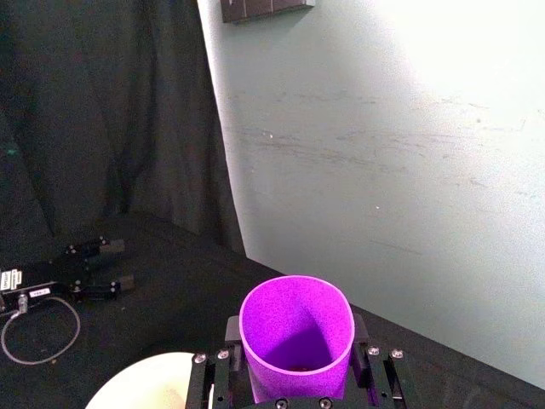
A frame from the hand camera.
I'm trying to figure out if pixel (370, 320) or pixel (185, 100) is closer to the camera. Which?
=> pixel (370, 320)
How much distance separates the camera from pixel (49, 328)? Answer in inches. Roughly is fine.
=> 20 inches
How long would a straight line from pixel (49, 328) to pixel (375, 264) be? Answer in inches. Roughly is fine.
=> 27 inches
distance camera pixel (375, 264)
Answer in inches. Roughly is fine.
=> 33 inches
Can you tell me whether pixel (301, 29) or pixel (240, 269) is closer to the camera?
=> pixel (240, 269)
In this picture, how far from the camera is pixel (372, 190)? Answer in inches. Roughly is fine.
=> 30 inches
